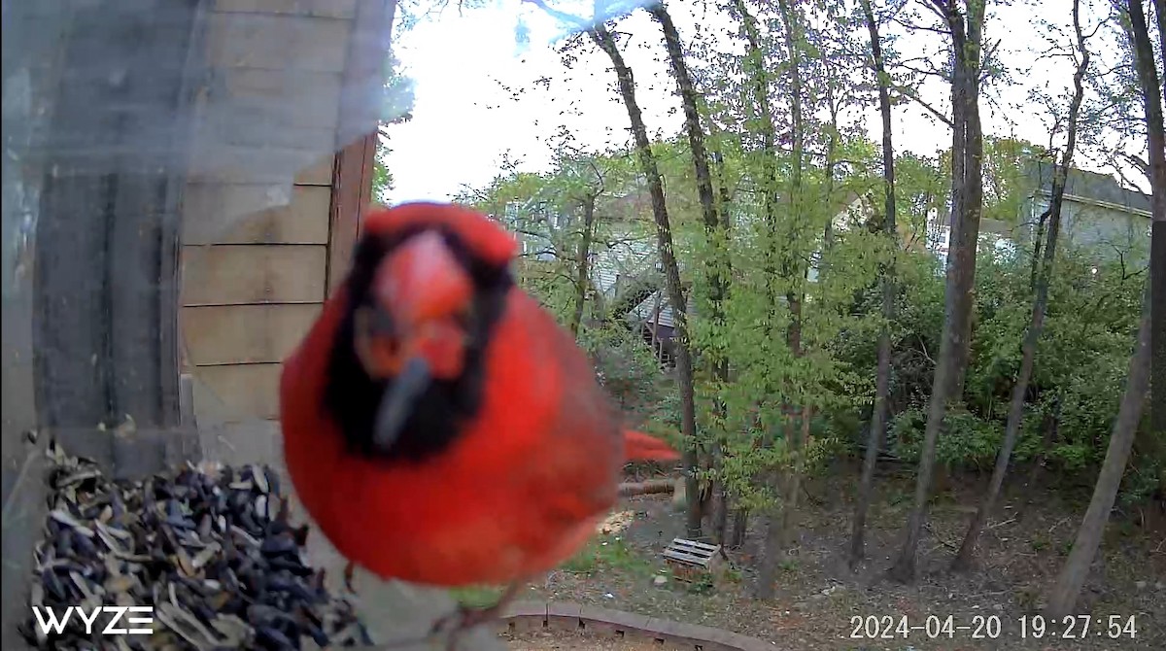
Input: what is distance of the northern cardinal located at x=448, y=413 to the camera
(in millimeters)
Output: 379mm
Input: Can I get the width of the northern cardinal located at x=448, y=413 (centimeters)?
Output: 8cm
